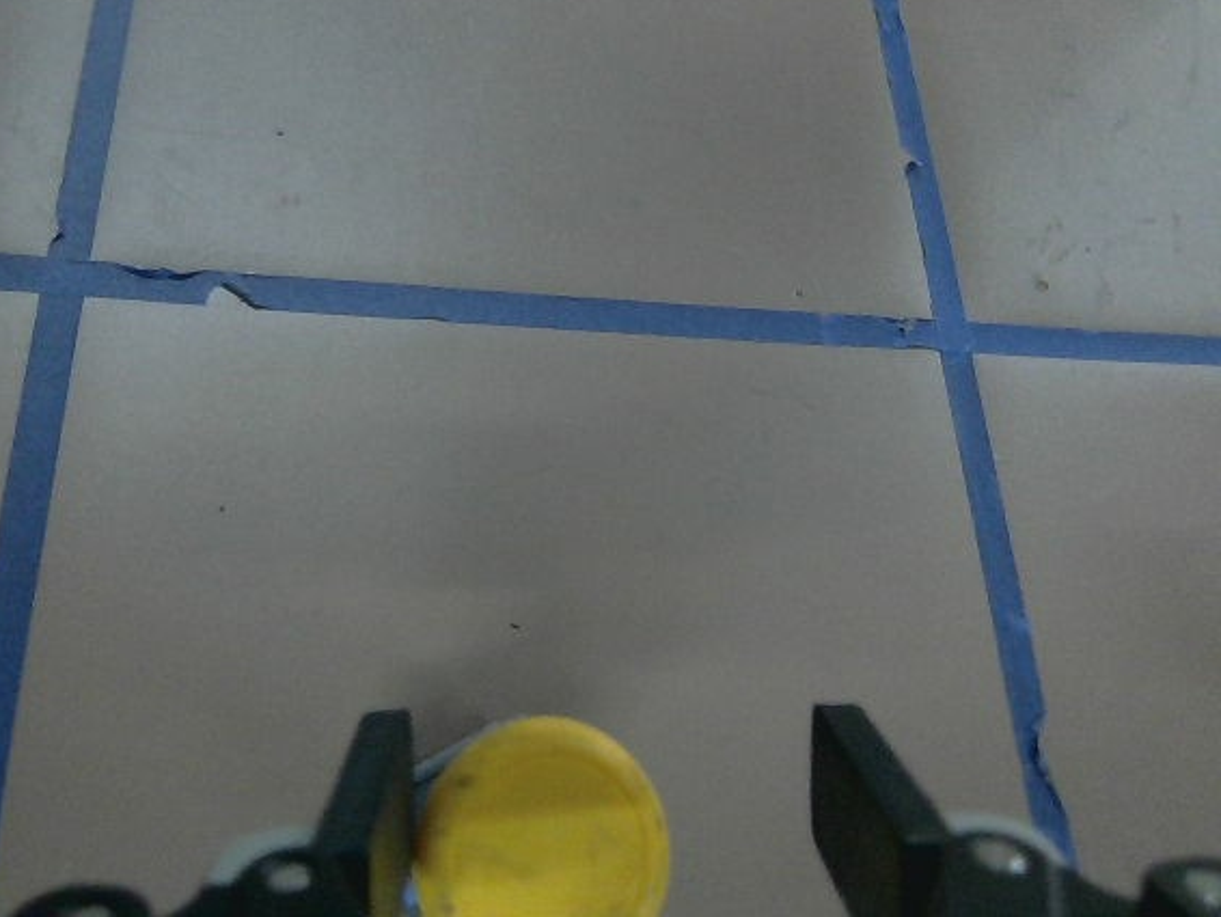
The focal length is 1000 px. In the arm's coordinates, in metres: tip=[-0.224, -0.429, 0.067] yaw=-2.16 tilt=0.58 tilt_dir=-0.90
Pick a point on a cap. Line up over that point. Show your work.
Cap: pixel (540, 827)
Going straight down, the gripper lands at: (608, 760)
Gap right in the picture ≈ -0.011 m
Gap up in the picture ≈ -0.009 m
Picture right, in the arm's axes = (cos(yaw), sin(yaw)) = (cos(-2.16), sin(-2.16)) = (-0.556, -0.831)
Picture up, in the arm's axes = (-sin(yaw), cos(yaw)) = (0.831, -0.556)
Move = gap right * picture right + gap up * picture up = -0.011 * (-0.556, -0.831) + (-0.009) * (0.831, -0.556) = (-0.001, 0.014) m
New position = tip + move = (-0.224, -0.429) + (-0.001, 0.014) = (-0.225, -0.415) m
Distance to move = sqrt((-0.001)^2 + 0.014^2) = 0.014 m
Lined up already (within 0.02 m)? 0.014 < 0.02, so yes
